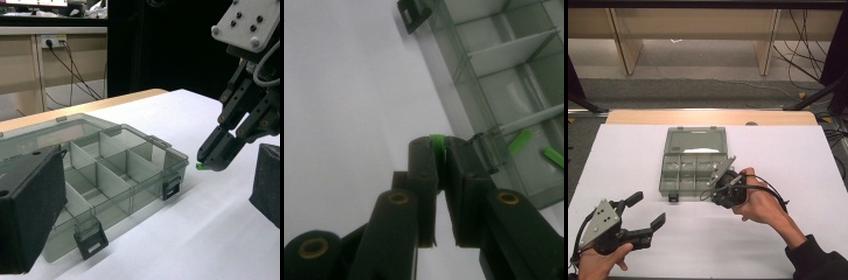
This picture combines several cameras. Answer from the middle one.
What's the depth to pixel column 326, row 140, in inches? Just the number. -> 6.9
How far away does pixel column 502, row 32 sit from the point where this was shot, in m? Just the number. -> 0.208
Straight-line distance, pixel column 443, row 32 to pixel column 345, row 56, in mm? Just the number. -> 76
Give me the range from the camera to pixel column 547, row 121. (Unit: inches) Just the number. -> 7.6
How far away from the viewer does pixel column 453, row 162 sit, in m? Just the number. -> 0.079
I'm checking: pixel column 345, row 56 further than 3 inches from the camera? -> yes
